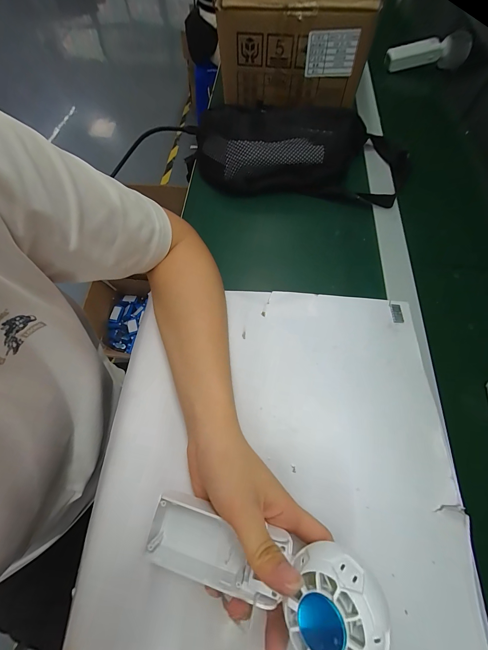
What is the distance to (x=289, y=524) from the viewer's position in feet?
0.710

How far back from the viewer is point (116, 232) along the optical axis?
0.248 metres

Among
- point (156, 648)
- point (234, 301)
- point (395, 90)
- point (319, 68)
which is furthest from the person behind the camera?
point (395, 90)

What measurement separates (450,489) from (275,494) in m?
0.166

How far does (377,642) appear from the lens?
0.149 metres

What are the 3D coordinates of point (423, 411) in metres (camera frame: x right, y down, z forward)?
(0.185, 0.090, 0.283)

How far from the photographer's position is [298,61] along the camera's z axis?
0.414 meters

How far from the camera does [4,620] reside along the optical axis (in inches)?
14.43

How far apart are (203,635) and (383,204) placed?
0.535 meters

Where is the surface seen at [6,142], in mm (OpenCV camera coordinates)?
(-150, -116, 174)

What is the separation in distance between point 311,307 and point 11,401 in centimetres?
30.7

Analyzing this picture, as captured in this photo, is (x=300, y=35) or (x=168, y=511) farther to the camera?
(x=300, y=35)

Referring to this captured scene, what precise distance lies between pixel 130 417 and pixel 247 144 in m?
0.395

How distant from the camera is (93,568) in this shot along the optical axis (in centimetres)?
25.8

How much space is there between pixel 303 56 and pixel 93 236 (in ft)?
1.360

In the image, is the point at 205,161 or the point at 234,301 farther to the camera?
the point at 205,161

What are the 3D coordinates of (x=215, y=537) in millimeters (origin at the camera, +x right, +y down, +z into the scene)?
(-24, 177, 229)

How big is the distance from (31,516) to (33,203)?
0.976 ft

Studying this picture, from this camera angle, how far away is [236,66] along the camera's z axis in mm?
440

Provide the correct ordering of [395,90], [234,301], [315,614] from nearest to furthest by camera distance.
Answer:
1. [315,614]
2. [234,301]
3. [395,90]

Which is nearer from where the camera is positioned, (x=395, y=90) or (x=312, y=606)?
(x=312, y=606)

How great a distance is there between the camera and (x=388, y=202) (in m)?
0.409

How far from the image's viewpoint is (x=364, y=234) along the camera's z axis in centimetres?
39.5
